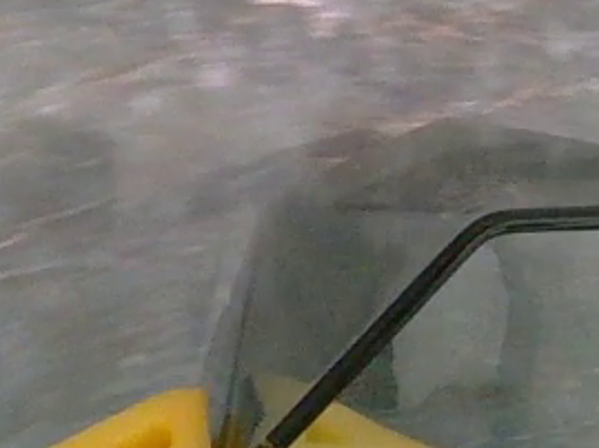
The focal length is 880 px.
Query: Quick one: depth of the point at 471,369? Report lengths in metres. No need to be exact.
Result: Close to 0.19 metres.
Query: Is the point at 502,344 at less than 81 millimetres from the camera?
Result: no
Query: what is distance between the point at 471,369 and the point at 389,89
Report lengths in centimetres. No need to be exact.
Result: Looks like 6 centimetres.
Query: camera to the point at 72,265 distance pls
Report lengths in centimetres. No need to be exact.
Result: I'd estimate 16 centimetres.
